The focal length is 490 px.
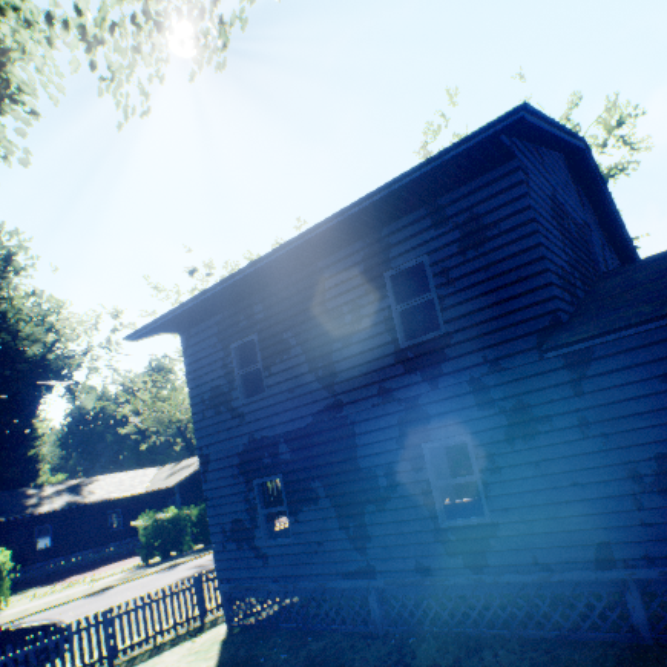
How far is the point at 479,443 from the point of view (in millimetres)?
8434

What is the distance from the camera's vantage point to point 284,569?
11.3 metres

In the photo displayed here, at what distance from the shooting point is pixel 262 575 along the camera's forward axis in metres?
11.8

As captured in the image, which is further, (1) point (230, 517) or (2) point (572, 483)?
(1) point (230, 517)

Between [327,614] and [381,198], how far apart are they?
9623 millimetres

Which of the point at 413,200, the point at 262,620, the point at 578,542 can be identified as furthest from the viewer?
the point at 262,620

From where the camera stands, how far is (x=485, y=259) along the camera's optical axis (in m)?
8.65

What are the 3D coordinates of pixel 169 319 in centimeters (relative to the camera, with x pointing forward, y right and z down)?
(1285, -403, -29)

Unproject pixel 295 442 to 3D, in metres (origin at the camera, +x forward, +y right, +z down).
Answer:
(11.38, -0.86, 2.55)

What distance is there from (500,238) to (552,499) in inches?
178

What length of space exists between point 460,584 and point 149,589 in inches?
675

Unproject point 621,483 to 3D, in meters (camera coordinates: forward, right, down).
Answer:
(6.88, 4.38, 2.28)

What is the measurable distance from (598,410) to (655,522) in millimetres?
1793

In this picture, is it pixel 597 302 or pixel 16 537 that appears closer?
pixel 597 302

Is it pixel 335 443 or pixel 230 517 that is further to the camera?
pixel 230 517

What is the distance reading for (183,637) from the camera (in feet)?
41.6

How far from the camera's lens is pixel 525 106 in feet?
23.3

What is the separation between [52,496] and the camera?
3928 cm

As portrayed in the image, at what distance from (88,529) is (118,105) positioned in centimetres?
3619

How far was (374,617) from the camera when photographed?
9592 mm

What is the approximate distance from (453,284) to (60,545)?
39.0 metres

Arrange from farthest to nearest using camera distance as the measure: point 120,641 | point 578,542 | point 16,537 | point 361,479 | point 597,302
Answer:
point 16,537 > point 120,641 > point 361,479 > point 597,302 > point 578,542

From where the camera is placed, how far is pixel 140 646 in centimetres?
1238
